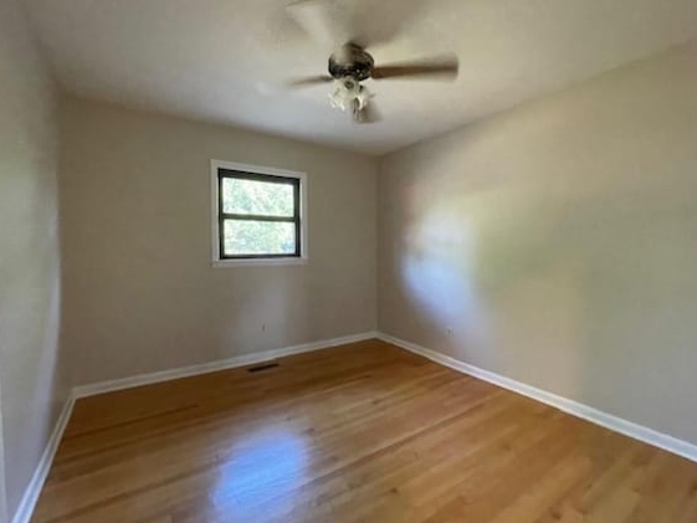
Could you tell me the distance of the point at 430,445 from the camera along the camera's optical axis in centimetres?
211

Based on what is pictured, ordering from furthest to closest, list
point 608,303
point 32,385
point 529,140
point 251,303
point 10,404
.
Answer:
point 251,303 → point 529,140 → point 608,303 → point 32,385 → point 10,404

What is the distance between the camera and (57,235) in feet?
8.44

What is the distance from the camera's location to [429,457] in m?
1.98

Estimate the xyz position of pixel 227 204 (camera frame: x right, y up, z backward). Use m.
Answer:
(-1.26, 0.61, -3.53)

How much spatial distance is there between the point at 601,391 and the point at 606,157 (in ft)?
5.50

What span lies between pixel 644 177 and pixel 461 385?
213 cm

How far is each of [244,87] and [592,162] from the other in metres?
2.65

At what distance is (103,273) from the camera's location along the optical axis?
2939 mm

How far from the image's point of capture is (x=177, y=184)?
3.22 meters

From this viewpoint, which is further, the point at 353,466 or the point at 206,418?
the point at 206,418

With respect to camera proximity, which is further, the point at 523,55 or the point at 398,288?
the point at 398,288

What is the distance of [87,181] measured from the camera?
2843 millimetres

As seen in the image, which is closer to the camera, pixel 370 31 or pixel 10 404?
pixel 10 404

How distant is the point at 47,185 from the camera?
7.38 ft

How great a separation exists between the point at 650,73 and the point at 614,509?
2.53 metres

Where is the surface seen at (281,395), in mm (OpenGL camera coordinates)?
(-567, -1152, -2863)

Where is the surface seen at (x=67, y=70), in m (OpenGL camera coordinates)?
(-1.92, 1.32, -2.34)

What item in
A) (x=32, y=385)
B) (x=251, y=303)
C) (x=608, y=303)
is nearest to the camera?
(x=32, y=385)

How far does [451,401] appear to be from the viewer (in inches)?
106

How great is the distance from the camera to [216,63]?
2.22 m

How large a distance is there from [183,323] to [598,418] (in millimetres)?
3598

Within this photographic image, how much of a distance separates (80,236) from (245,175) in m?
1.53
